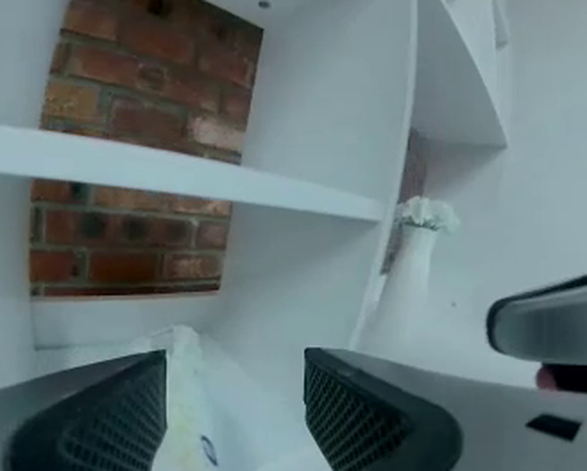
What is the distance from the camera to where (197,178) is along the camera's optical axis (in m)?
0.10

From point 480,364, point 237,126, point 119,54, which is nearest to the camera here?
point 119,54

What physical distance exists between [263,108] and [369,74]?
15.3 cm

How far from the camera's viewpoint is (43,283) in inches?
11.32

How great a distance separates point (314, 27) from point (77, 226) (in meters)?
0.41

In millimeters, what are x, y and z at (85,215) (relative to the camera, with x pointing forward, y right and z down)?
(312, -294, -27)

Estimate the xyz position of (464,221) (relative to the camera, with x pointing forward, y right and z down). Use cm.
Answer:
(76.6, 51.4, -3.9)

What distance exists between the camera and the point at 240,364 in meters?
0.34

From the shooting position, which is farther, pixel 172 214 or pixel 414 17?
pixel 172 214

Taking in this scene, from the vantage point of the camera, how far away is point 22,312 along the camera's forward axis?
184 millimetres

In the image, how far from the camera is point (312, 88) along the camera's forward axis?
10.53 inches

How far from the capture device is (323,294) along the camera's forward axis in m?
0.25

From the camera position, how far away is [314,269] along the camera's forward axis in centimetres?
26.2

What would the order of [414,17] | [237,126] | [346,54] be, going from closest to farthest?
[414,17] → [346,54] → [237,126]

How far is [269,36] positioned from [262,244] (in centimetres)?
28.7

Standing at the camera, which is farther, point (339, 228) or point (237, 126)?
point (237, 126)

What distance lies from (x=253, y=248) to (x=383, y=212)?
0.17m

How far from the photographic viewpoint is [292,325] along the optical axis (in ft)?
0.92

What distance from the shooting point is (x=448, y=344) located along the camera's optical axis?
763mm

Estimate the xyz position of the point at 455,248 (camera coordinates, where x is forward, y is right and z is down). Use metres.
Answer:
(0.784, 0.493, 0.040)

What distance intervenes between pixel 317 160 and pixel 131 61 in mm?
306

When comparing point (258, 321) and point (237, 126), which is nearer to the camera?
point (258, 321)

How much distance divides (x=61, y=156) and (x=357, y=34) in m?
0.27
